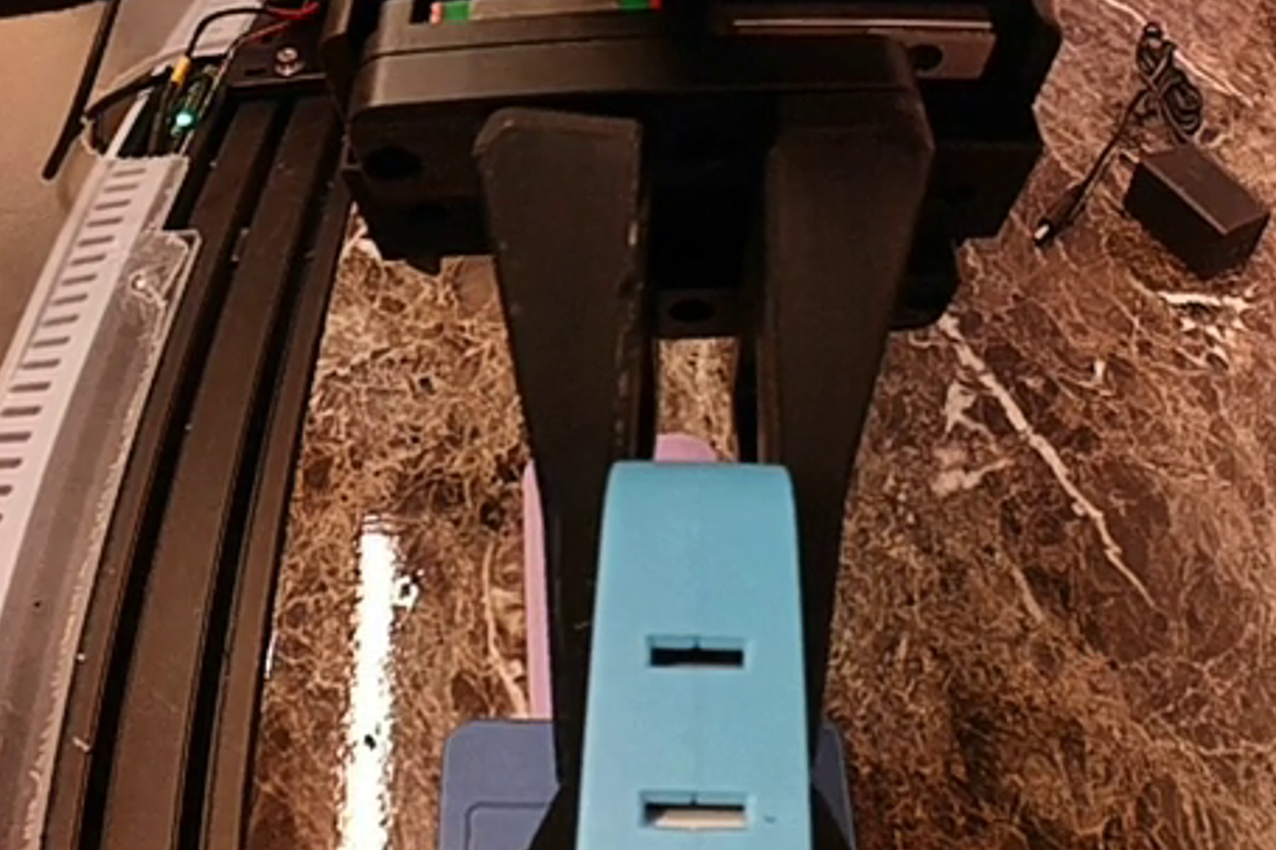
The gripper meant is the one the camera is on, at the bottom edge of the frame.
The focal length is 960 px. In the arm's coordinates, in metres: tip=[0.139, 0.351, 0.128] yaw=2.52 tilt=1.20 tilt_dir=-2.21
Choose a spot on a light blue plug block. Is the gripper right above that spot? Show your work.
Light blue plug block: at (696, 770)
Spot straight below the gripper: (690, 825)
Gap right in the picture ~ -0.001 m
Gap up in the picture ~ -0.006 m, after correcting for the viewing angle (in raw pixels, the point is above the landing spot)
Picture right, in the arm's axes = (cos(yaw), sin(yaw)) = (cos(2.52), sin(2.52)) = (-0.813, 0.582)
Picture up, in the arm's axes = (-sin(yaw), cos(yaw)) = (-0.582, -0.813)
Move = gap right * picture right + gap up * picture up = -0.001 * (-0.813, 0.582) + (-0.006) * (-0.582, -0.813) = (0.004, 0.004) m
Target = tip + move = (0.139, 0.351) + (0.004, 0.004) = (0.143, 0.355) m
Distance to move = sqrt(0.004**2 + 0.004**2) = 0.006 m
Lined up (within 0.02 m)? 0.006 < 0.02, so yes
